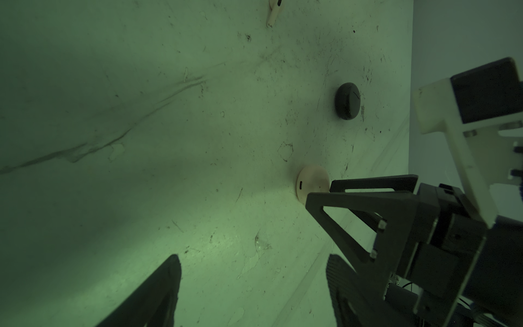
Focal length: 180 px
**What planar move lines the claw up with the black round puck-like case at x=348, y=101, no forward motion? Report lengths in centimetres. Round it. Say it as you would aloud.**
Right: thirteen centimetres; up: four centimetres

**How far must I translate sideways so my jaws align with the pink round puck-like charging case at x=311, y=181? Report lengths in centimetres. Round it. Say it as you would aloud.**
Right: seven centimetres

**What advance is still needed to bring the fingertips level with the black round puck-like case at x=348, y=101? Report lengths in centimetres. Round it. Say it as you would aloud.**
Twenty centimetres

